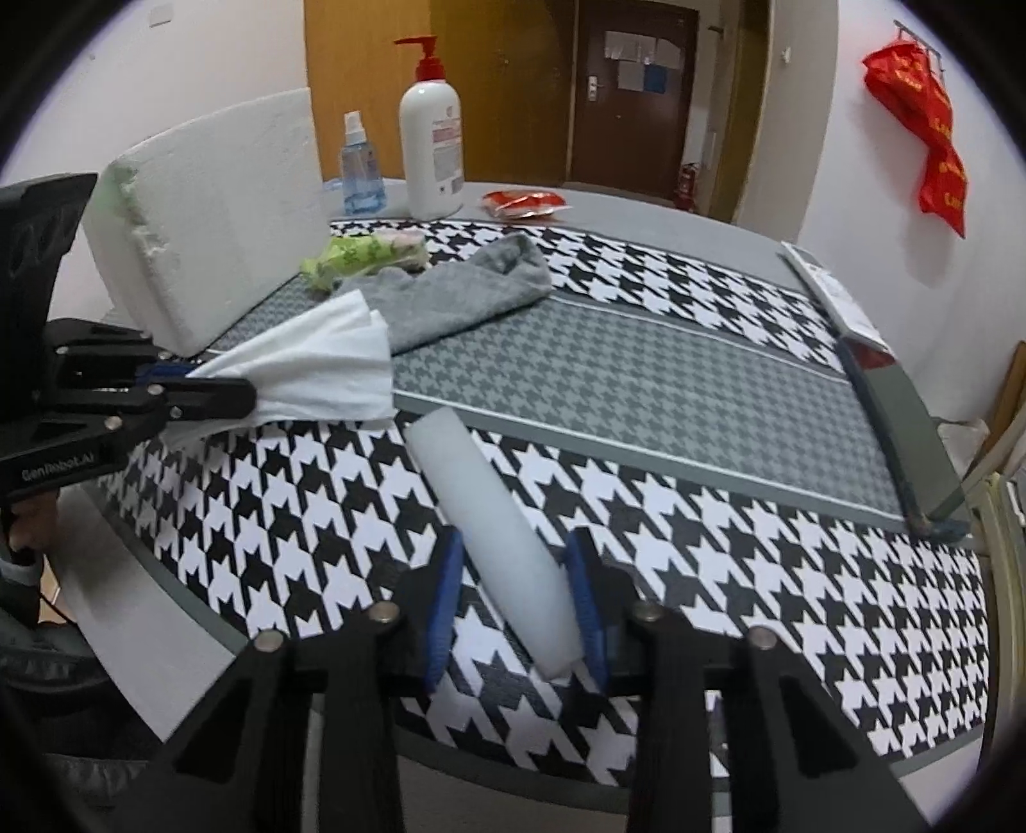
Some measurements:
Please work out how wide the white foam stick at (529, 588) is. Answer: Best guess: 0.022 m.
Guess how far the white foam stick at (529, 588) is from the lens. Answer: About 0.109 m.
